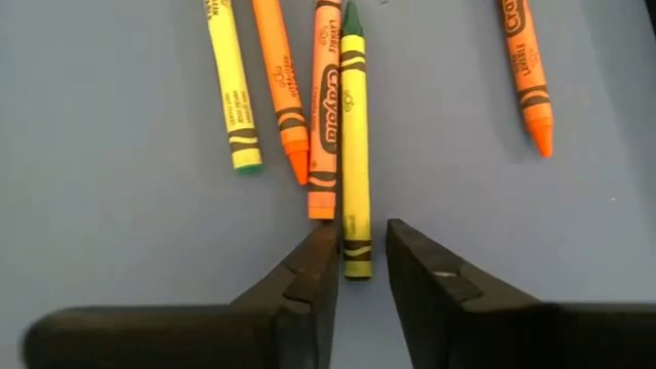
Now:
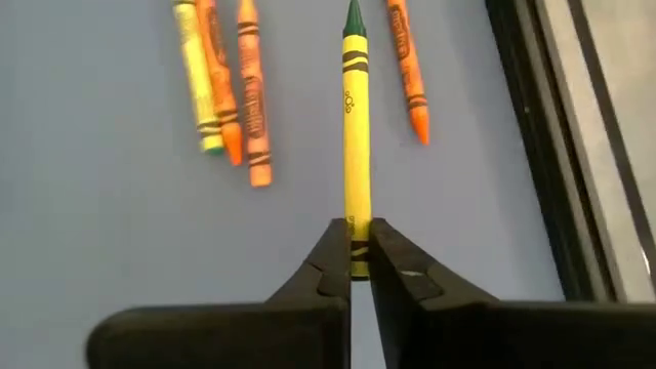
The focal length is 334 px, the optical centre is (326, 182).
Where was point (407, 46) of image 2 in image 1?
[521, 17]
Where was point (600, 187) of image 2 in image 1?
out of view
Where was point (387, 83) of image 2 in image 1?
[492, 70]
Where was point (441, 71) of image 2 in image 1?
[569, 51]
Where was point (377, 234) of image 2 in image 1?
on the gripper
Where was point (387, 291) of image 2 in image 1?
on the gripper
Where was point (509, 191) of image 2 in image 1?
out of view
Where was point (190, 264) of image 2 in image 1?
hidden
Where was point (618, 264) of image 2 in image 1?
out of view
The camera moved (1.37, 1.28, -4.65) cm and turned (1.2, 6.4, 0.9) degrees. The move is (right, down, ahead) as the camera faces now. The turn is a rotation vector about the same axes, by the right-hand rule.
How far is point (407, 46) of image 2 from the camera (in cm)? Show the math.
Match in image 1: (521, 17)
Lens distortion: small
Corrected for the turn = (521, 17) rotated by (-1.2, -6.4, -0.9) degrees = (470, 32)
Disparity in x = 470 - 407 = 63 px
Pixels from centre = 470 - 326 = 144 px
Depth = (focal length · move right - pixels from centre · move ahead) / disparity = (334 · 1.37 - 144 · (-4.65)) / 63 = (457.58 - (-669.6)) / 63 = 1127.18 / 63 = 17.9 cm
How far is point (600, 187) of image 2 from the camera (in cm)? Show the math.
Match in image 1: out of view, so can't triangulate
Depth ≈ 17.6 cm
